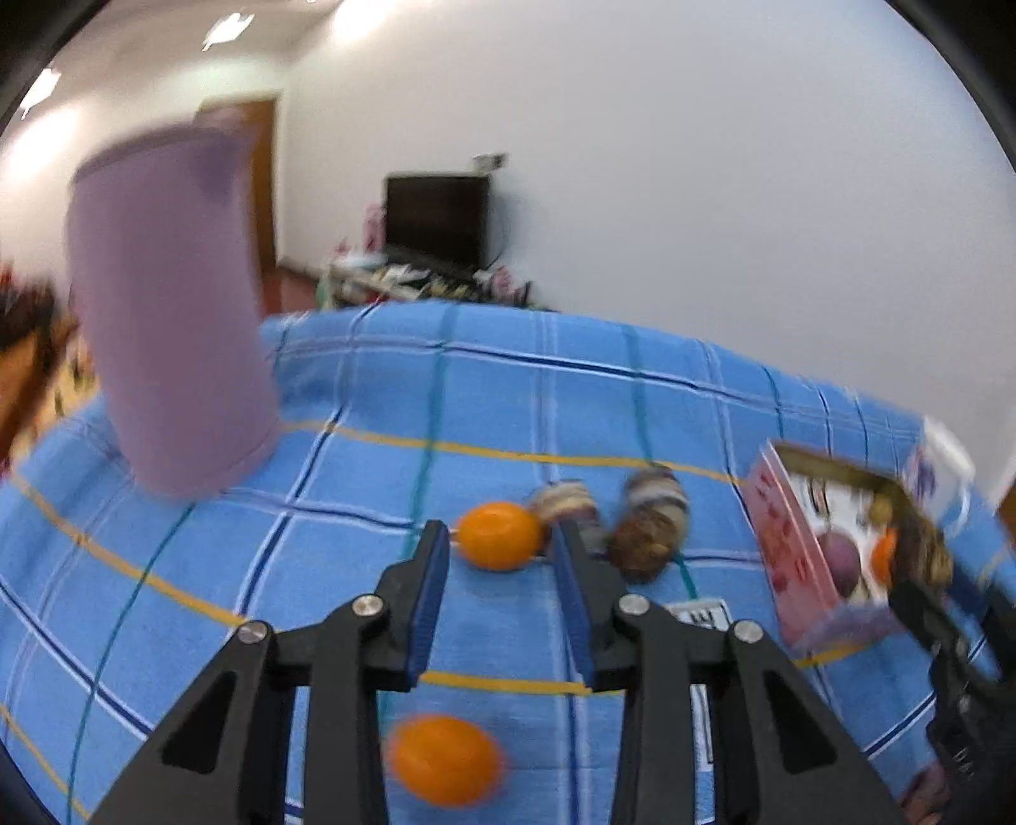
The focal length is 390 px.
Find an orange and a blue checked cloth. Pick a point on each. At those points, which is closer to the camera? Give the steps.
Orange: at (499, 534), depth ≈ 18.1 cm
Blue checked cloth: at (386, 393), depth ≈ 28.4 cm
Depths: 18.1 < 28.4
Closer: orange
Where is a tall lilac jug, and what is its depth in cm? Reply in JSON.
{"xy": [178, 304], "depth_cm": 14.6}
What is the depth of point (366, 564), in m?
0.182
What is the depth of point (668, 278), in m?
1.206
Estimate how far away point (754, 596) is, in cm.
18.2
